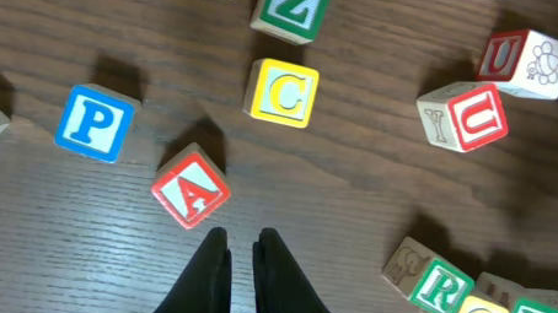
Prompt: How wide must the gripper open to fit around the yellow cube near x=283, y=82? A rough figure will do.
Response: 3 centimeters

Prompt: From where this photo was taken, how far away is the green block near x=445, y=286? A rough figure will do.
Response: 22 centimeters

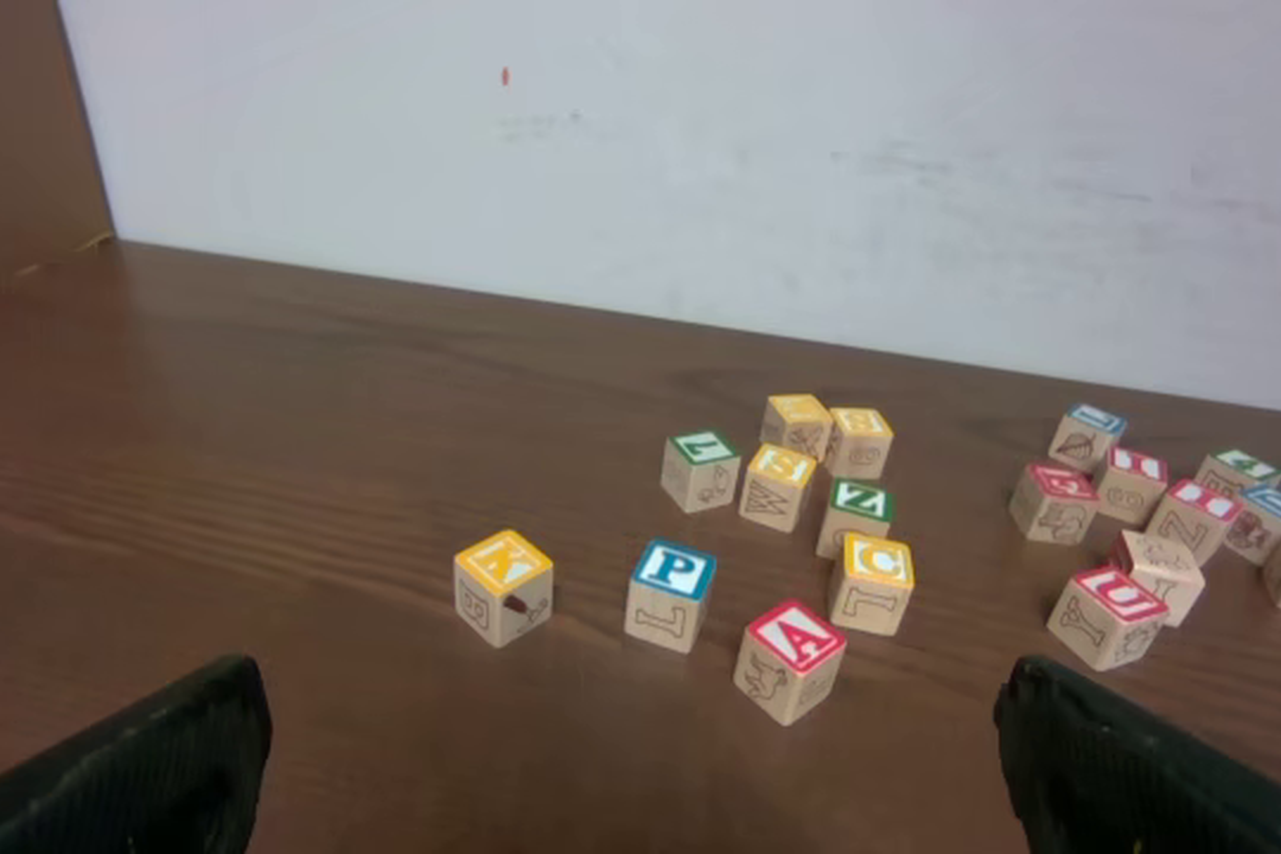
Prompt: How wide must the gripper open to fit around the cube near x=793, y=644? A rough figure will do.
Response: 4 centimeters

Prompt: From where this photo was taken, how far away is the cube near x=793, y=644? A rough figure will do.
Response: 29 centimeters

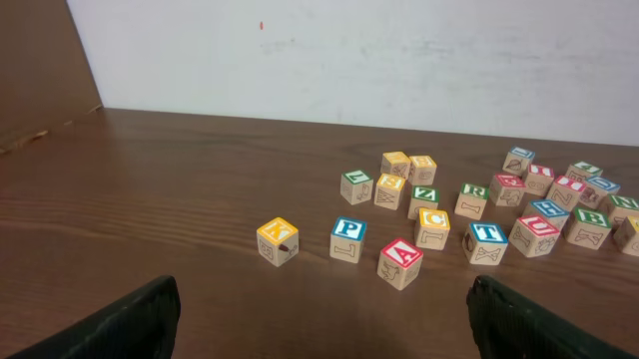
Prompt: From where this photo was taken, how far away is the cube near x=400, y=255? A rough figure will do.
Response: 29 centimeters

